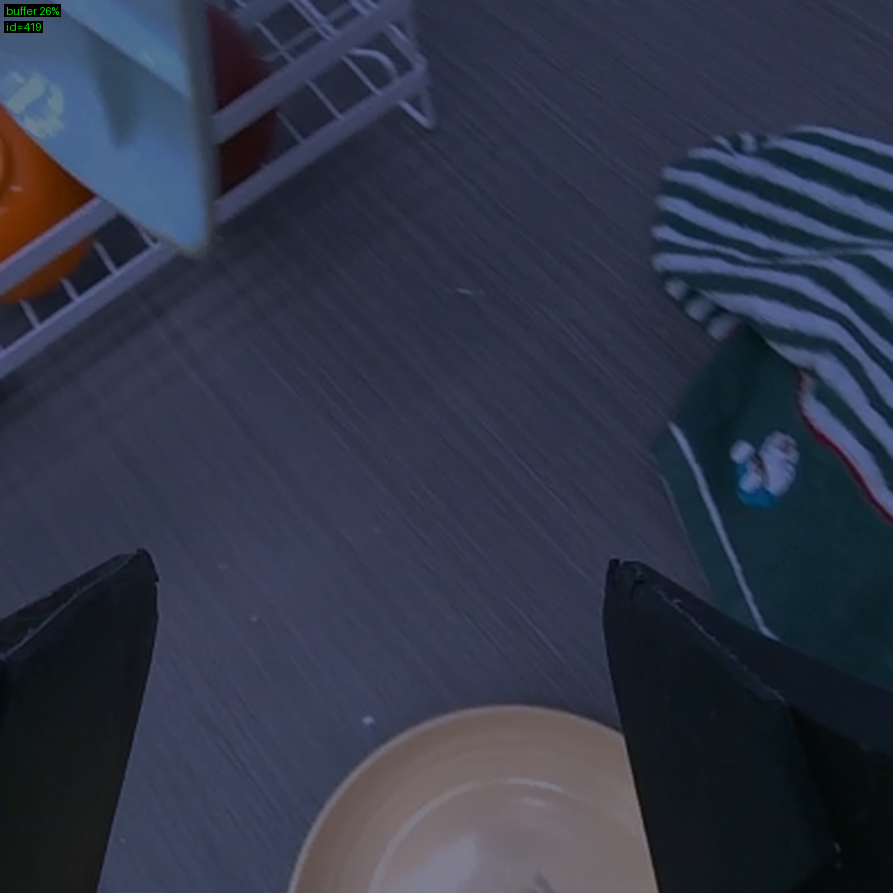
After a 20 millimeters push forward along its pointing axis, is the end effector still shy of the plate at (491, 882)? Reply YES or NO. YES
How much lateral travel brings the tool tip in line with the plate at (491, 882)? 47 millimeters right
